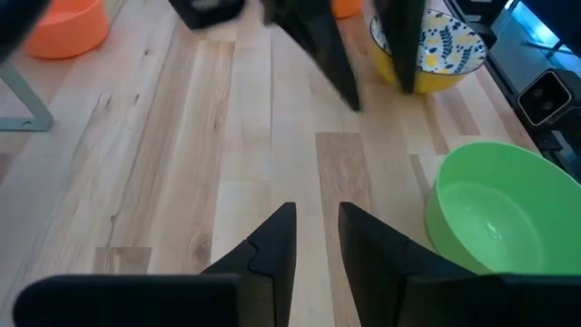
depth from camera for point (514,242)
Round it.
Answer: It's about 24 cm away.
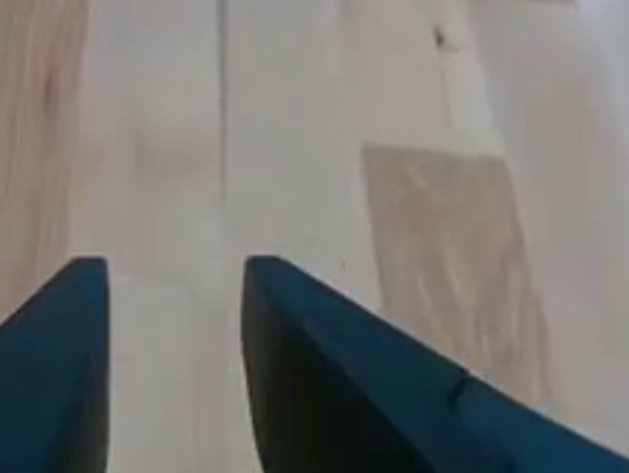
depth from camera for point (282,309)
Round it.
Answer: It's about 9 cm away.
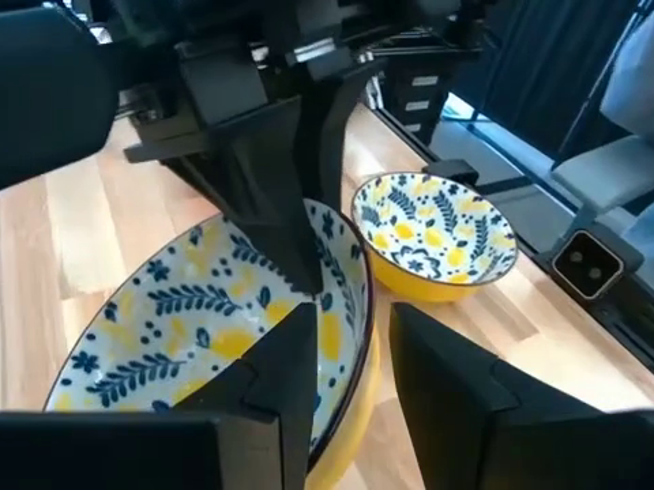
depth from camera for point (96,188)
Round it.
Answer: It's about 37 cm away.
